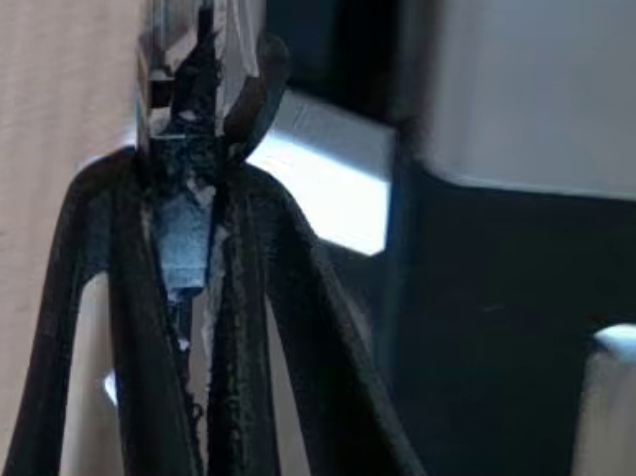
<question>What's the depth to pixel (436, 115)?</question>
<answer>9.5 in</answer>
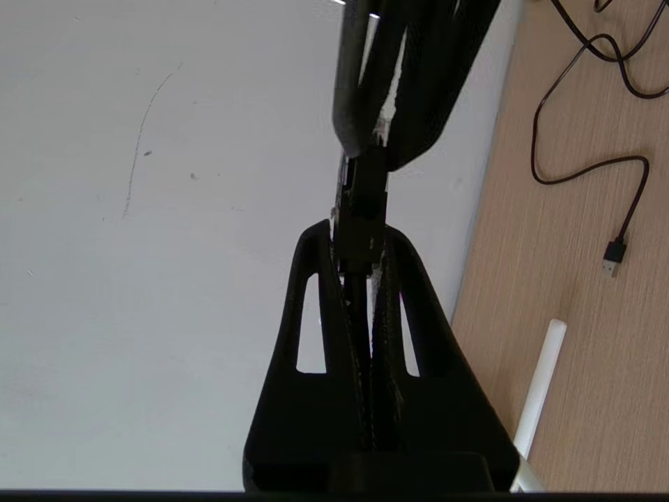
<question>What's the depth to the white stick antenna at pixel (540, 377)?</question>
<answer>15.4 in</answer>
